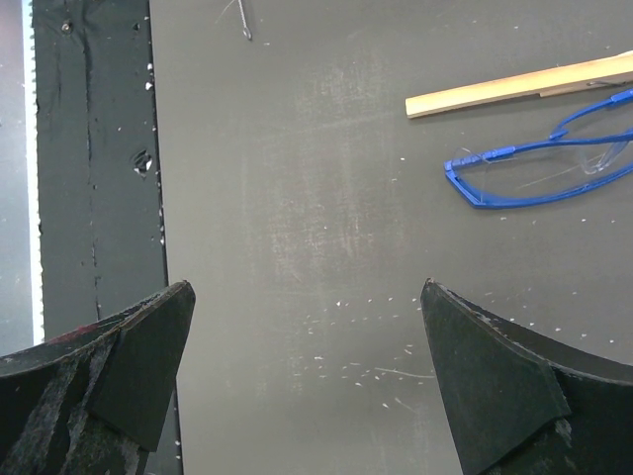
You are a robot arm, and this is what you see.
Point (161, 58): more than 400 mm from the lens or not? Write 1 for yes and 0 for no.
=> 0
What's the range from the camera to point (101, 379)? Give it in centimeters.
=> 8.5
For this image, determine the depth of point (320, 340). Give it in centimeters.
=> 27.6
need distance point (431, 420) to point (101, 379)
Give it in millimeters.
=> 229
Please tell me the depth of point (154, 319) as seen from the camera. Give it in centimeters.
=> 11.4
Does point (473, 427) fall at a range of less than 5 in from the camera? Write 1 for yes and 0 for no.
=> 1
